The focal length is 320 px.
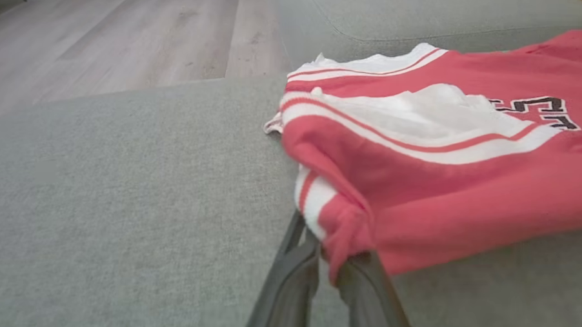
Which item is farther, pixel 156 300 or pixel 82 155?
pixel 82 155

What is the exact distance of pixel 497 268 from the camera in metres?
0.129

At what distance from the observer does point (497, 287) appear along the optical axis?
12.3cm

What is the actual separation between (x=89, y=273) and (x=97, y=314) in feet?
0.079

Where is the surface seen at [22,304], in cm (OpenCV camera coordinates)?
(-12.1, 6.4, 14.6)

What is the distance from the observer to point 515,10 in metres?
0.504

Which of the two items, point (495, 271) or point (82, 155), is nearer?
point (495, 271)

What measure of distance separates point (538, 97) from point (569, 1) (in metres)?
0.533

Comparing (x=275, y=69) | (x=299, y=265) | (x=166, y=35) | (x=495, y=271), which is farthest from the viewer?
(x=166, y=35)

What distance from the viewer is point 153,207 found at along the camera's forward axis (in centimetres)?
18.2

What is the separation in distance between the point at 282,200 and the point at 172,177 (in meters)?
0.073

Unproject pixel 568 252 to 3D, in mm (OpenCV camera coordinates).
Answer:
(129, 41, 130)

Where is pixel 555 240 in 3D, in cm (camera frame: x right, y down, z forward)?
(12.6, 3.7, 13.5)

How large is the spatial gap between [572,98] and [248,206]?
25.7cm

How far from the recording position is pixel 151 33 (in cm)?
156.5

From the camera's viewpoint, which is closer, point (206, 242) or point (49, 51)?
point (206, 242)

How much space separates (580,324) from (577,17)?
64.9cm

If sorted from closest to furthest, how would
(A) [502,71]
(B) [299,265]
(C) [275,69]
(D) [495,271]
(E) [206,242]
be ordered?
(B) [299,265] → (D) [495,271] → (E) [206,242] → (A) [502,71] → (C) [275,69]

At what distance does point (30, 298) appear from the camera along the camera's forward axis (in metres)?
0.147

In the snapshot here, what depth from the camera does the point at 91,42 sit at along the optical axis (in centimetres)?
150.9

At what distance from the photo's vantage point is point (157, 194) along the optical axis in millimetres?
190

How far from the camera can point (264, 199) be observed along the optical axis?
0.175 meters

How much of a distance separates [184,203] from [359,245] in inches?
5.00
